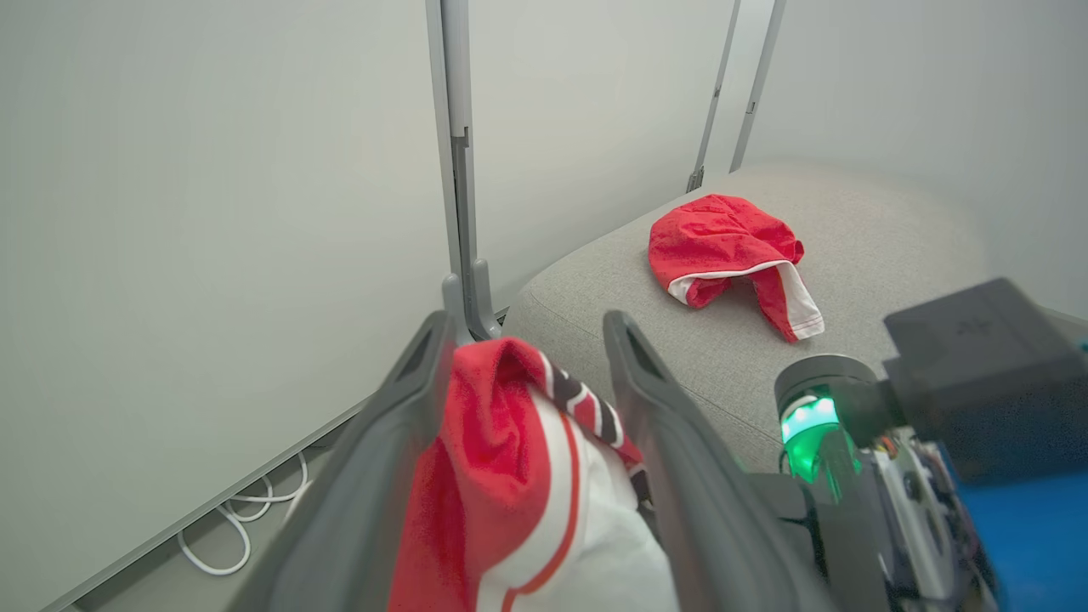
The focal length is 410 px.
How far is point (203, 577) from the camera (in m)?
0.56
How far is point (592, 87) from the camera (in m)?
0.91
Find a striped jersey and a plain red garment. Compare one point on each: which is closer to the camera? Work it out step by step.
Striped jersey: at (493, 460), depth ~ 10.1 cm
Plain red garment: at (722, 247), depth ~ 49.4 cm
Depths: 10.1 < 49.4
Closer: striped jersey
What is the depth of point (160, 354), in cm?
46.8
